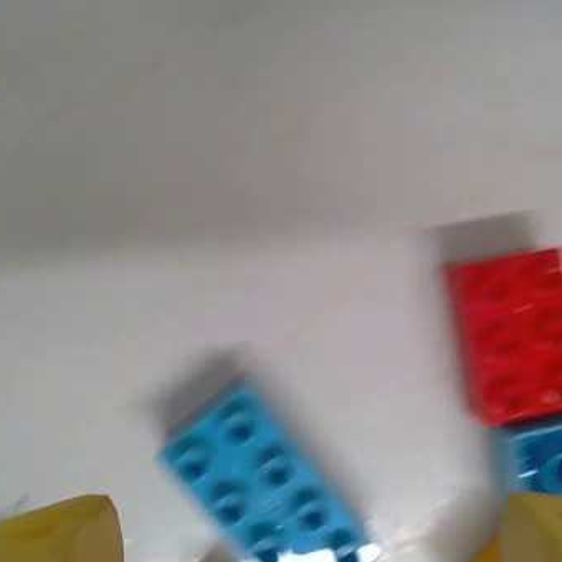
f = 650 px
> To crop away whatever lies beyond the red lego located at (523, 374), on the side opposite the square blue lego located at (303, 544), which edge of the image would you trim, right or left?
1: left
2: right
2
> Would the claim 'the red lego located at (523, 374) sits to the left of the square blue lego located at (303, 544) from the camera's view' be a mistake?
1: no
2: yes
2
